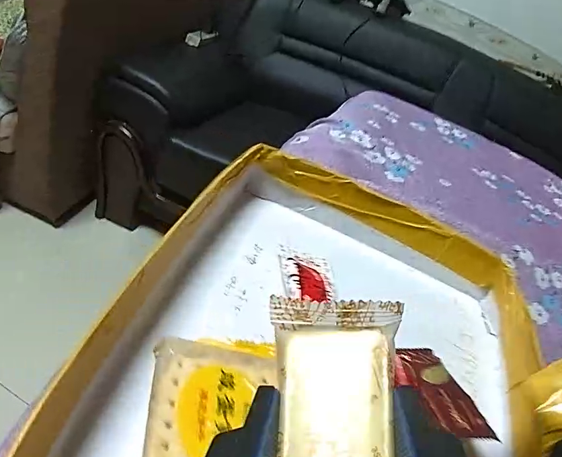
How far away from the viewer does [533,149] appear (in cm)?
129.2

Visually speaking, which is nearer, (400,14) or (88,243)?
(88,243)

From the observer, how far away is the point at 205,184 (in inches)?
46.45

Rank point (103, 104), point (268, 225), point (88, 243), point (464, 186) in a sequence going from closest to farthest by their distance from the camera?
point (268, 225) → point (464, 186) → point (103, 104) → point (88, 243)

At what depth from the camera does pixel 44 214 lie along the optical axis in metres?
1.261

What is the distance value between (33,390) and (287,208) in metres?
0.921

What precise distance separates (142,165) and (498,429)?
1207 millimetres

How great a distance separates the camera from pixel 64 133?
112.0 cm

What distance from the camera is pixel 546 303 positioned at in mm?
323

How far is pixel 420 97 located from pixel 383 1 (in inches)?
15.97

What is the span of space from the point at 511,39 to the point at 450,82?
401mm

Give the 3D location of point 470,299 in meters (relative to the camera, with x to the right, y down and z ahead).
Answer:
(0.149, 0.053, 0.298)

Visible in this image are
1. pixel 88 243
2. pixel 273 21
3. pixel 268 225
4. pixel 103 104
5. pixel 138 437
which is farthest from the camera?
pixel 273 21

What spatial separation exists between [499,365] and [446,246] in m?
0.098

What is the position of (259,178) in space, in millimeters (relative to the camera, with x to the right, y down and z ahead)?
(-16, -37, 304)

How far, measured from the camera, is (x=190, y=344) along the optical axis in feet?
0.581

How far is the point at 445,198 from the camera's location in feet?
1.417

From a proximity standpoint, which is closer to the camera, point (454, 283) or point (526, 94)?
point (454, 283)

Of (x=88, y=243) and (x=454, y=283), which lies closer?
(x=454, y=283)

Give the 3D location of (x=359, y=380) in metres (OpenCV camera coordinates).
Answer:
(0.021, 0.042, 0.108)

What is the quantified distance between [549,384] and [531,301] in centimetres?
22.2

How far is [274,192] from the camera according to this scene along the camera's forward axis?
0.310 meters

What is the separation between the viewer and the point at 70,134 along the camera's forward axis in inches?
45.10
